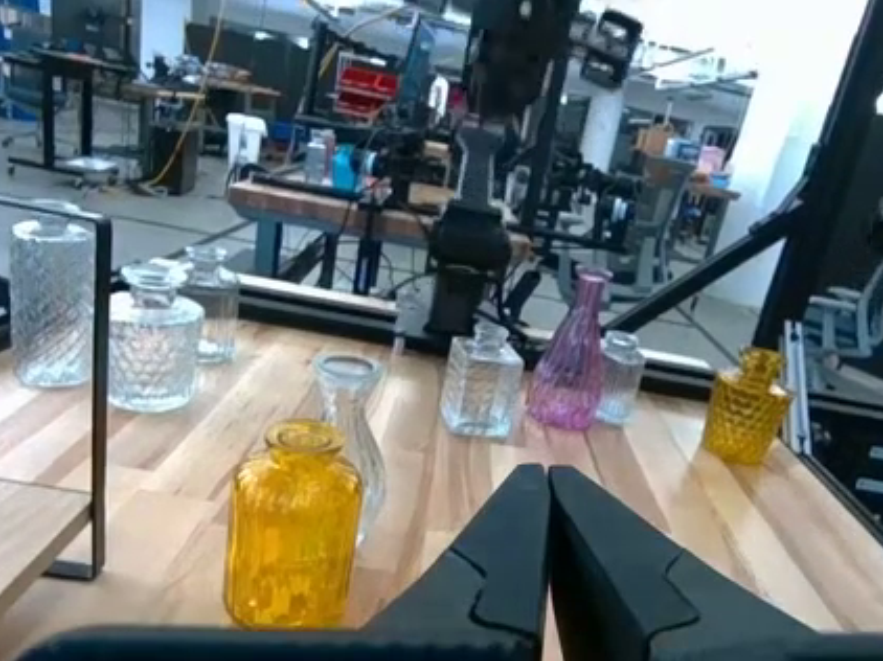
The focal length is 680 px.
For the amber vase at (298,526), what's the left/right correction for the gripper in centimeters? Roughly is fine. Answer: left by 10
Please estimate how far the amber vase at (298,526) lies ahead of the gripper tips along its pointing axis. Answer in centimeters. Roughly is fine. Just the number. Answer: 16
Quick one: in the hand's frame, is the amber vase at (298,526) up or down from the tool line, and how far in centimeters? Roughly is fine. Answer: down by 11
